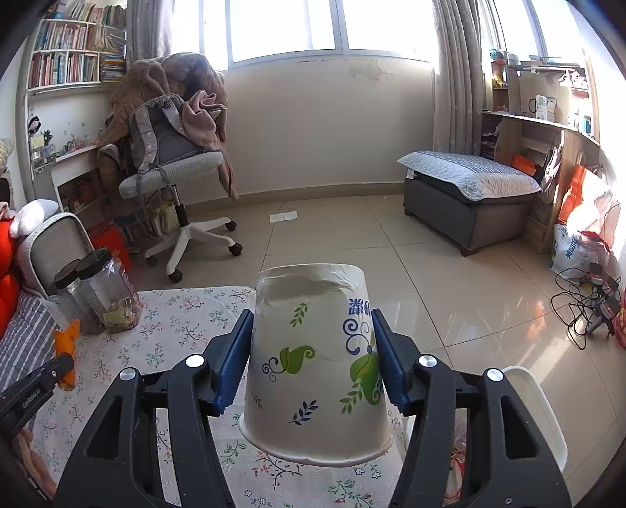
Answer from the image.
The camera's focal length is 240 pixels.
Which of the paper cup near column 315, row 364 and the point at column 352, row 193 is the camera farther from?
point at column 352, row 193

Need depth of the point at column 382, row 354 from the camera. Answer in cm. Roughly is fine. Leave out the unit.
9

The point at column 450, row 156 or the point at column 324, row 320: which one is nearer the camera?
point at column 324, row 320

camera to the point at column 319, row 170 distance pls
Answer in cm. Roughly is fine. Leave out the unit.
165

